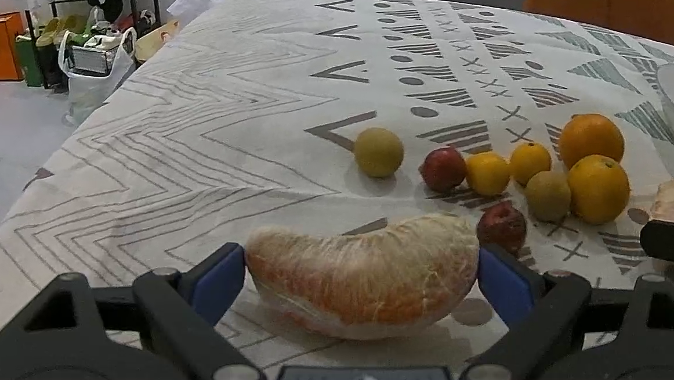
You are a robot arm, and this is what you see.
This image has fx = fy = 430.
**Question:** Considering the location of the small red apple near (443, 169), what displacement along the camera's left/right, up/down and forward/back would the yellow-green fruit near (379, 149) need to reach it? [centimetres]
**Answer:** Right 3.3 centimeters, down 1.1 centimeters, back 0.5 centimeters.

**Question:** Is the width of the yellow-green fruit near (379, 149) shorter than 1 centimeter?
**Answer:** No.

**Question:** From what you can see, is the small red apple too wide to fit between fingers opened to 1 centimeter?
**Answer:** Yes.

